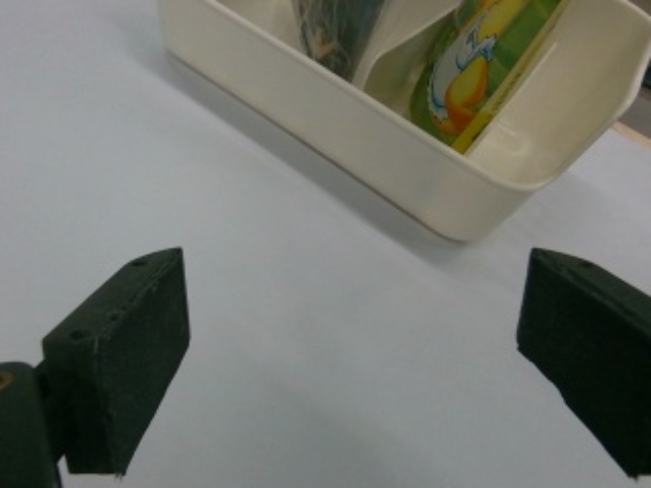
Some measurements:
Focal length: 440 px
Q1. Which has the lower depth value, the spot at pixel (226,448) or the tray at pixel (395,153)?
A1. The spot at pixel (226,448), I think.

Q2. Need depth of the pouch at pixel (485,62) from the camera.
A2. The pouch at pixel (485,62) sits about 17.8 centimeters away.

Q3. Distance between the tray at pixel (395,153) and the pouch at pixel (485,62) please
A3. 5.0 centimeters

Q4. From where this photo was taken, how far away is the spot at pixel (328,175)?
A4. The camera is 22.6 centimeters from the spot at pixel (328,175).

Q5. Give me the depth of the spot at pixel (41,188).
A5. 17.6 centimeters.

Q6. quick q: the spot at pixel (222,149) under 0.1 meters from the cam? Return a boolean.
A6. false

